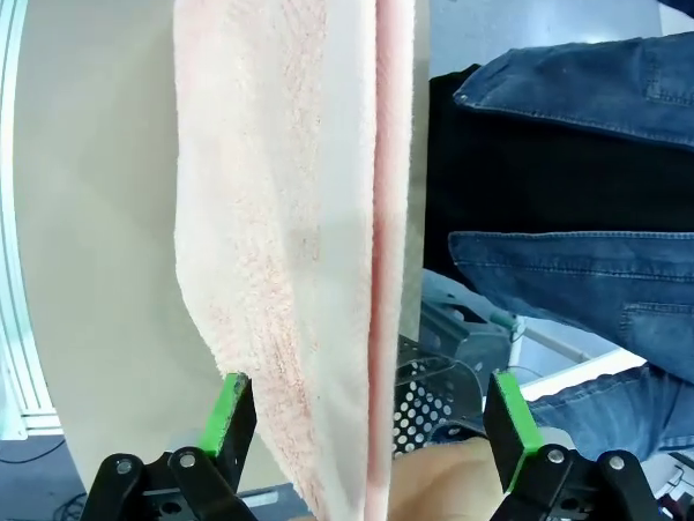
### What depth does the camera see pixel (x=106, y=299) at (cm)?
approximately 49.1 cm

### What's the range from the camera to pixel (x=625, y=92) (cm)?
approximately 34.0 cm

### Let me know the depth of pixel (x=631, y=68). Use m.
approximately 0.334 m

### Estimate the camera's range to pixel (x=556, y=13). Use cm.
approximately 173.5 cm

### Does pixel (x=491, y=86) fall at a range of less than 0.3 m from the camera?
no

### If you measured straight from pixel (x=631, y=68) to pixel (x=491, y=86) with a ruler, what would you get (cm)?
approximately 19.8 cm

